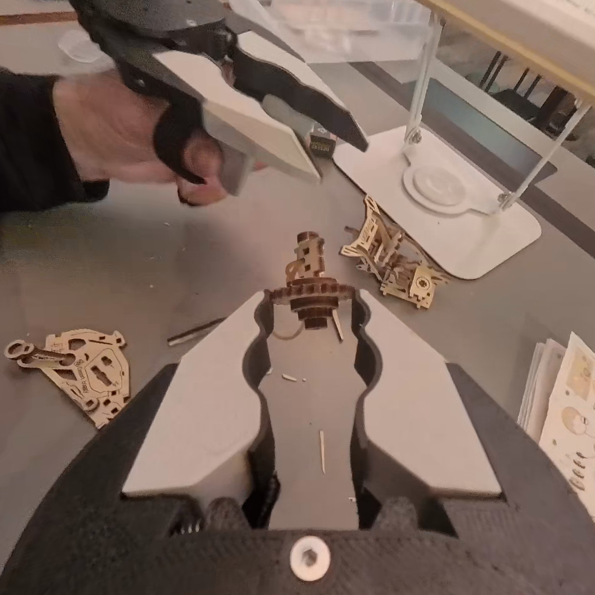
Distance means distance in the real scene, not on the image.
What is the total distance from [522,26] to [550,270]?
227mm

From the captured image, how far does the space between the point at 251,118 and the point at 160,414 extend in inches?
5.95

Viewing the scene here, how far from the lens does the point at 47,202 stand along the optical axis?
11.02 inches

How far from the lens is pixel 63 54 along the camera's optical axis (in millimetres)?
446

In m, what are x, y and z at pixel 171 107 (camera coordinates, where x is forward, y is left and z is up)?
(0.194, 0.066, 0.099)

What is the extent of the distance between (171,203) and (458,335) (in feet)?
0.955

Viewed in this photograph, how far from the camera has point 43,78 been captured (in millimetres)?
247

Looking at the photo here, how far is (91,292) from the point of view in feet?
0.878

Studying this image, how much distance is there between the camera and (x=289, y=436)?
0.223 metres

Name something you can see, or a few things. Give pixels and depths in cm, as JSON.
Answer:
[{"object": "instruction stand", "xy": [477, 220], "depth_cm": 37.9}, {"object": "wooden sub-assembly", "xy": [390, 267], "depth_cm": 28.5}, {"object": "wooden gear assembly", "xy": [310, 295], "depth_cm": 12.8}, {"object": "key", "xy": [45, 358], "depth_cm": 22.8}]

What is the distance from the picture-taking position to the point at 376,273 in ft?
0.968

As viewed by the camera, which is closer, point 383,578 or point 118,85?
point 383,578

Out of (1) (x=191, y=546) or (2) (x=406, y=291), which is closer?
(1) (x=191, y=546)

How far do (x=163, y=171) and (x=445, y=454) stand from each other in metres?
0.262

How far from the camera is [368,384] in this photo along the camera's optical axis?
0.339ft

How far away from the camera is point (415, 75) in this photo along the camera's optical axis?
57.0 centimetres

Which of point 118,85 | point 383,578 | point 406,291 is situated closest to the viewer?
point 383,578

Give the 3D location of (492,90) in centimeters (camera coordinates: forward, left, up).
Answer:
(205.6, -116.7, 120.5)
